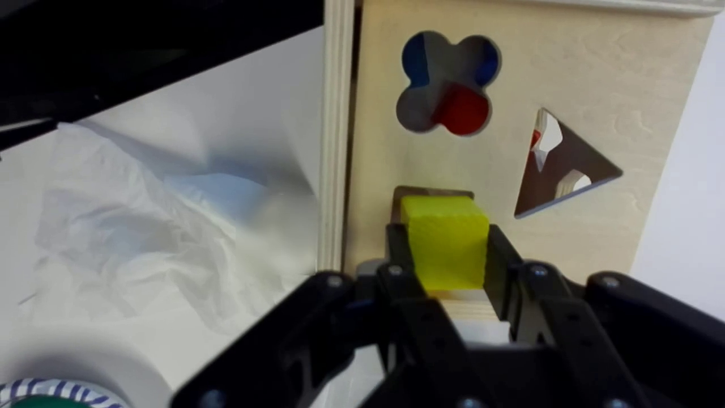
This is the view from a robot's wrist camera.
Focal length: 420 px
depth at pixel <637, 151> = 16.9cm
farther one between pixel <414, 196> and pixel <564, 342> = Pixel <414, 196>
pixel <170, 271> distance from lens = 29.9cm
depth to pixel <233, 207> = 26.3cm
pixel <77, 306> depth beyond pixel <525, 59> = 17.9cm
